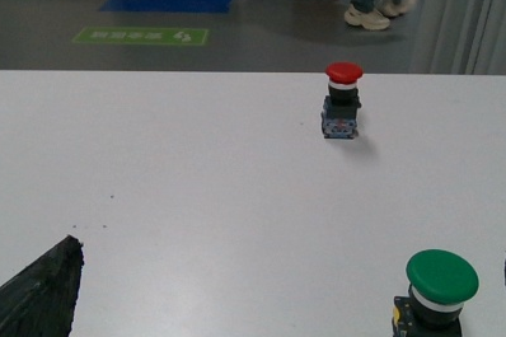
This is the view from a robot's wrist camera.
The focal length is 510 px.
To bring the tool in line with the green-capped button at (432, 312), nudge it right.
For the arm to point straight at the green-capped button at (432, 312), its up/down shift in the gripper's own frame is 14.8 cm down.
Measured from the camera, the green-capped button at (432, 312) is 27.4 cm away.
